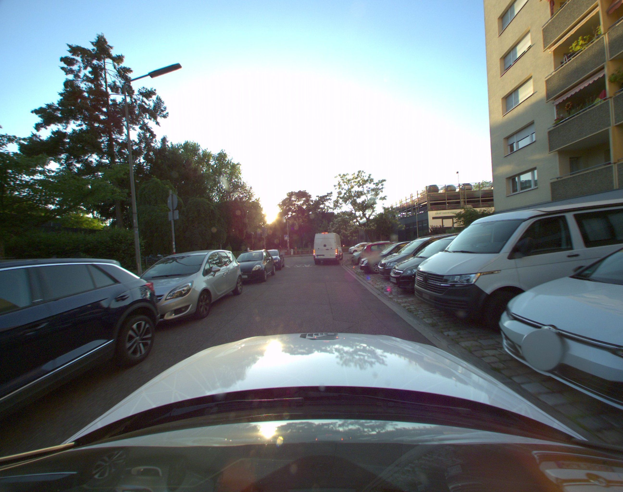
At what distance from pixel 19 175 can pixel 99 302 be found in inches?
351

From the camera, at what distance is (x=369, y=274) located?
12058 mm

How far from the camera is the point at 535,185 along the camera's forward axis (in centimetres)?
1442

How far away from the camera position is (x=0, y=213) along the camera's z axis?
8669 mm

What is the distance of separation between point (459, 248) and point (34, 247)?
51.0 feet

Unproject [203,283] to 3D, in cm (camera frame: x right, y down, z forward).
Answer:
(-266, 91, 551)

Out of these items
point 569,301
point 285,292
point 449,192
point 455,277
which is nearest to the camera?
point 569,301

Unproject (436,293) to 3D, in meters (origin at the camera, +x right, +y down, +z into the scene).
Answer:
(2.21, 0.87, 4.25)

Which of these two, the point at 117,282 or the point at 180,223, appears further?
the point at 180,223

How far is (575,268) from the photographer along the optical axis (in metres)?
3.21

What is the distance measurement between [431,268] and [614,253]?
2.29 m

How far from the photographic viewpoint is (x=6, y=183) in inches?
305

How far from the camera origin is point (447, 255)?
4.73 metres

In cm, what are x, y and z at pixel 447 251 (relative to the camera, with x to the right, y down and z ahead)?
(281, 14, 497)

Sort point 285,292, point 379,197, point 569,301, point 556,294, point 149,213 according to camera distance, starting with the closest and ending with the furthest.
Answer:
point 569,301, point 556,294, point 285,292, point 149,213, point 379,197

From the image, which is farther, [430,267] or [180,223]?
[180,223]

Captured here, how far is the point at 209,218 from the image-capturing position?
1745 centimetres

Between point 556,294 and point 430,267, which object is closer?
point 556,294

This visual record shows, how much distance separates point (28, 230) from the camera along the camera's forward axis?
9.99m

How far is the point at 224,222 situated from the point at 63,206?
9.59m

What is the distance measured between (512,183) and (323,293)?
16882mm

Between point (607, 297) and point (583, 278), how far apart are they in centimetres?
88

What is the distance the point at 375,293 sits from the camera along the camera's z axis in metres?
7.82
